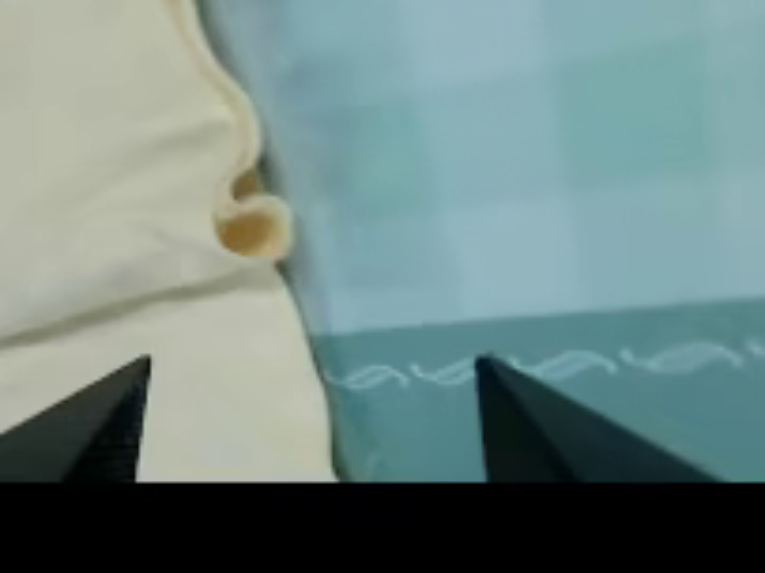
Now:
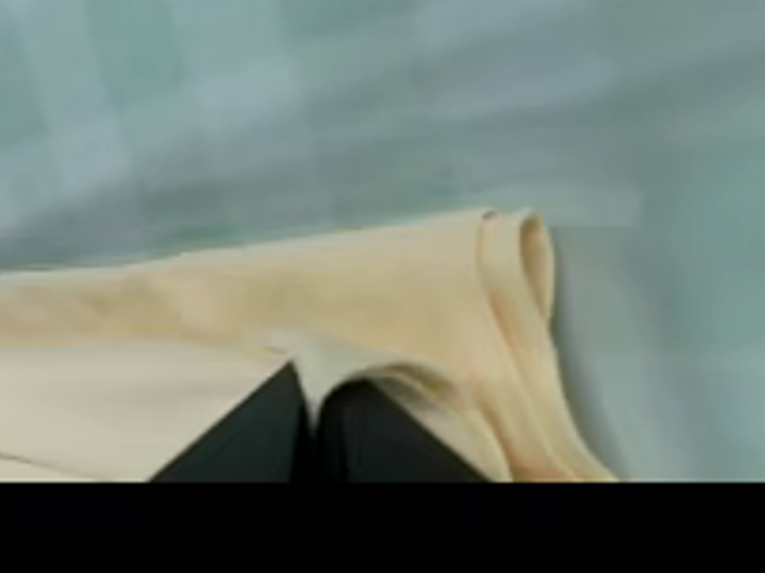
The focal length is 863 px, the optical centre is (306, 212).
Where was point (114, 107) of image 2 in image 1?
out of view
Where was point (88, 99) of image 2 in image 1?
out of view
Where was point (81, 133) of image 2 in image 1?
out of view
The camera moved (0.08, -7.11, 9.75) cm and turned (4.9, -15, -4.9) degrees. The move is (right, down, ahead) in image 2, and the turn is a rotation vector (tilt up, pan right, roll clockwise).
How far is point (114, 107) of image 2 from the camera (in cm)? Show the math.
Same point in image 1: out of view, so can't triangulate
Depth: about 28.0 cm
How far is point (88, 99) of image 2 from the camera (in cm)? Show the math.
Same point in image 1: out of view, so can't triangulate
Depth: about 28.8 cm
